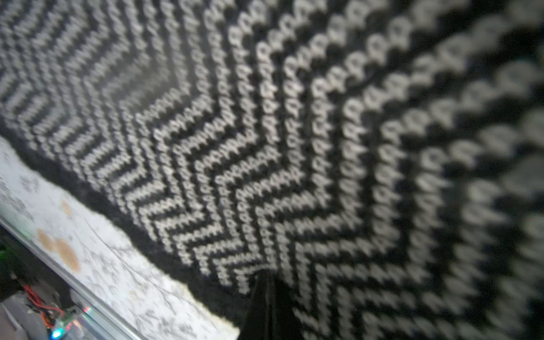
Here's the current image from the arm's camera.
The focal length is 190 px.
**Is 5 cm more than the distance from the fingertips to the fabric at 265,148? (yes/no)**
No.

